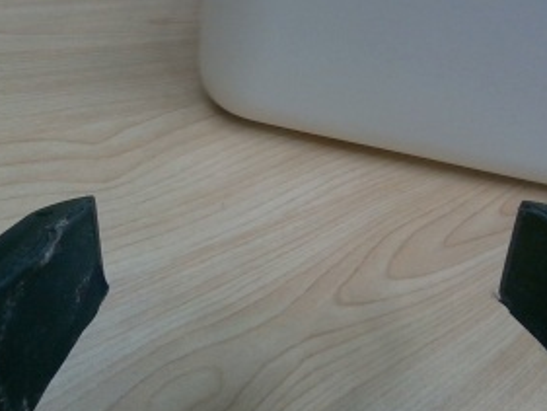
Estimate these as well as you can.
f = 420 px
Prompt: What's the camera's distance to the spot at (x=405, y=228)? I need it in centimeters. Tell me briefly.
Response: In this image, the depth of the spot at (x=405, y=228) is roughly 20.2 centimetres.

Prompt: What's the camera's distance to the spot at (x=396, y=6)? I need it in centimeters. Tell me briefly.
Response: In this image, the depth of the spot at (x=396, y=6) is roughly 16.5 centimetres.

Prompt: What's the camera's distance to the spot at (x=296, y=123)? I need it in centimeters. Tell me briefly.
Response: In this image, the depth of the spot at (x=296, y=123) is roughly 21.1 centimetres.

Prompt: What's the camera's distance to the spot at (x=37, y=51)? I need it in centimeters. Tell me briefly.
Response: In this image, the depth of the spot at (x=37, y=51) is roughly 22.9 centimetres.

